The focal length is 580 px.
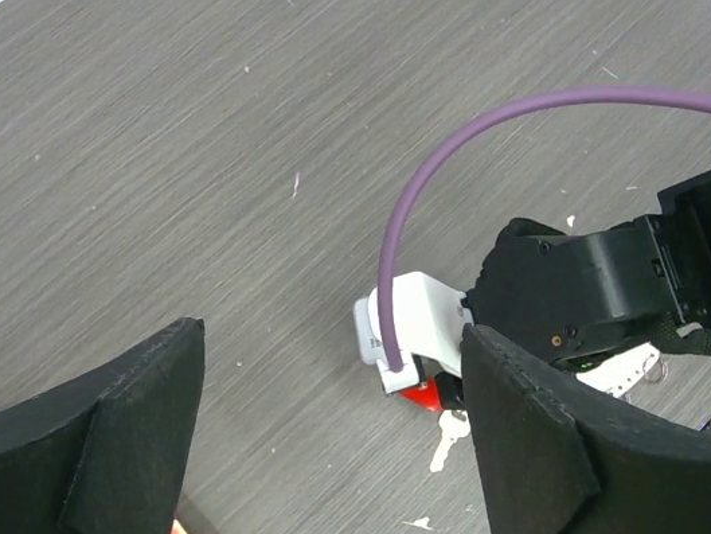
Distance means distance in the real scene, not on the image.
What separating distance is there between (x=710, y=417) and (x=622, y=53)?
0.335m

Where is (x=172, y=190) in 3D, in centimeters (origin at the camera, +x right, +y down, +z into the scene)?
(-16.1, -6.7, 50.4)

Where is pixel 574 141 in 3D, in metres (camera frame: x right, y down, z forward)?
(0.198, -0.113, 0.527)

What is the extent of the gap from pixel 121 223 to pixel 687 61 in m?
0.542

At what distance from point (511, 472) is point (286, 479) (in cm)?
37.7

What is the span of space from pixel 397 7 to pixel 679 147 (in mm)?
292

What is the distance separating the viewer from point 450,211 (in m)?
0.508

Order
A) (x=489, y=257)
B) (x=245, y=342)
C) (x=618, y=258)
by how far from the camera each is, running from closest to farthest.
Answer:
(x=618, y=258)
(x=489, y=257)
(x=245, y=342)

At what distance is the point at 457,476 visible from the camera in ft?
1.500

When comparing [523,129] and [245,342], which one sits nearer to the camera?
[245,342]

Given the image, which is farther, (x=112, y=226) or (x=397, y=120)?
(x=397, y=120)

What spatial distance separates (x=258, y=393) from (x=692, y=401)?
0.352 meters

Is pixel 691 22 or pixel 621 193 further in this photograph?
pixel 691 22

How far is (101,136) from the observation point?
51.3cm

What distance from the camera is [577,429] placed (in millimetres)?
79

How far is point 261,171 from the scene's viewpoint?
510 millimetres

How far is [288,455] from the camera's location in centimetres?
45.6

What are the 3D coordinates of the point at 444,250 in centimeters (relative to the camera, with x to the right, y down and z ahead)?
(7.5, -1.4, 49.9)

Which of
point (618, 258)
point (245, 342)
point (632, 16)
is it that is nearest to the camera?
point (618, 258)

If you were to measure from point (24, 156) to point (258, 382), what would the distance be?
0.959 ft

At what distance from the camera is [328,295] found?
487 mm

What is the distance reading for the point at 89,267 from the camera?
0.485m

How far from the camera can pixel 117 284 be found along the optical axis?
1.583 feet
